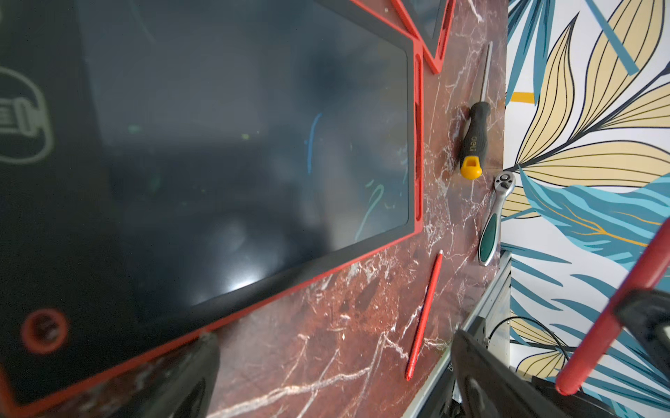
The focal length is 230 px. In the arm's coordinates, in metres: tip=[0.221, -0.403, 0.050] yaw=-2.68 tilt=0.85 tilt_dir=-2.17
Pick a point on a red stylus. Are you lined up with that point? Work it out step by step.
Red stylus: pixel (417, 344)
Where the gripper would land if lowered straight down: (286, 308)
Offset right in the picture ≈ 0.137 m
Offset up in the picture ≈ -0.080 m
Picture right, in the arm's axes = (cos(yaw), sin(yaw)) = (cos(-2.68), sin(-2.68)) = (-0.895, -0.445)
Picture up, in the arm's axes = (-sin(yaw), cos(yaw)) = (0.445, -0.895)
Move = offset right * picture right + offset up * picture up = 0.137 * (-0.895, -0.445) + (-0.080) * (0.445, -0.895) = (-0.158, 0.011) m
New position = tip + move = (0.221, -0.403) + (-0.158, 0.011) = (0.063, -0.392) m
Length of the move = sqrt((-0.158)^2 + 0.011^2) = 0.158 m
Lined up (within 0.02 m)? 0.158 >= 0.02, so no
